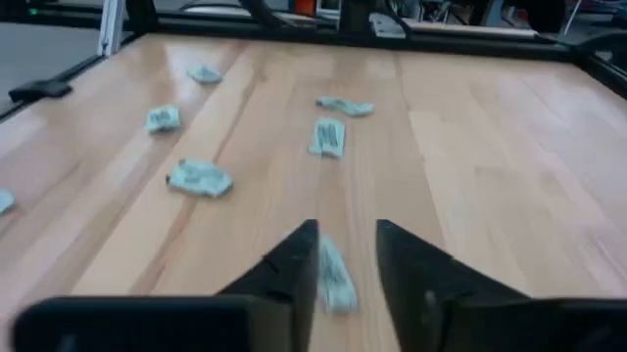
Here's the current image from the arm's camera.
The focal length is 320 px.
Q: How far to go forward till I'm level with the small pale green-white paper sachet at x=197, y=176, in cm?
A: 14.5 cm
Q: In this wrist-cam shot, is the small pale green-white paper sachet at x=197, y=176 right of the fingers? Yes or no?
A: No
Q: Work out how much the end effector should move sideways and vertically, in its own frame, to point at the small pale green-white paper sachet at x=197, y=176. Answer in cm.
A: 10.7 cm left / 3.3 cm down
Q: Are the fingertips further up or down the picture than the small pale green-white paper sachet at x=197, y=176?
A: Down
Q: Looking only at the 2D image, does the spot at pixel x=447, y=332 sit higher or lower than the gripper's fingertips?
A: Lower
